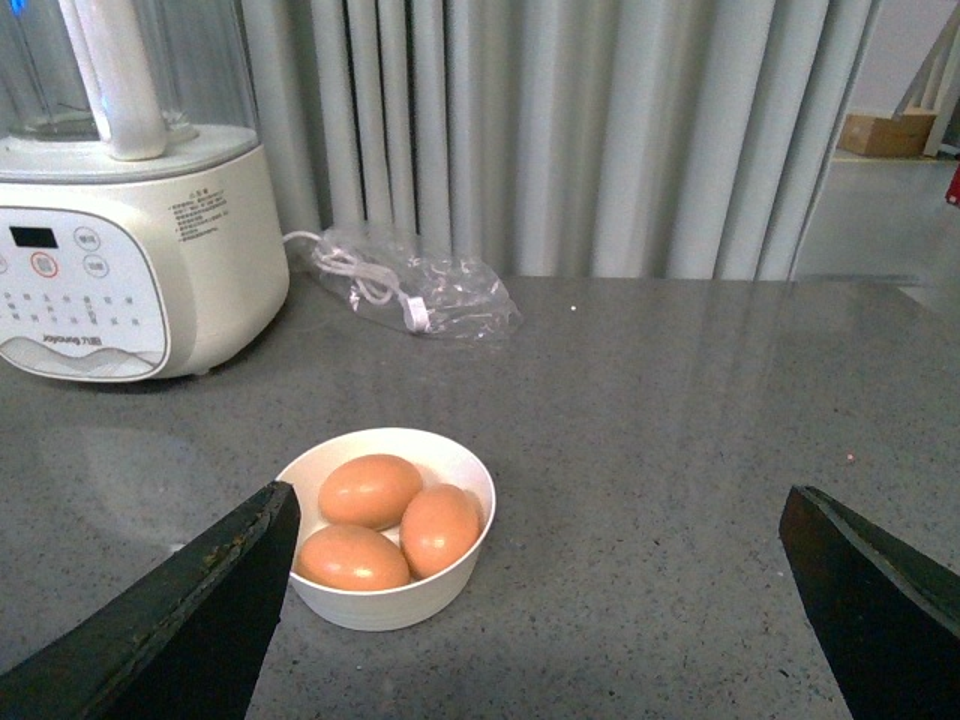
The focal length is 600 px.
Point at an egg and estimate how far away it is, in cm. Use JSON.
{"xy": [371, 488], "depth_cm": 32.5}
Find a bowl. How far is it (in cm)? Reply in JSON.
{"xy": [441, 458], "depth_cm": 35.1}
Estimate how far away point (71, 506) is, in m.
0.363
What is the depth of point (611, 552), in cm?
33.5
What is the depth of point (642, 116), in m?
0.601
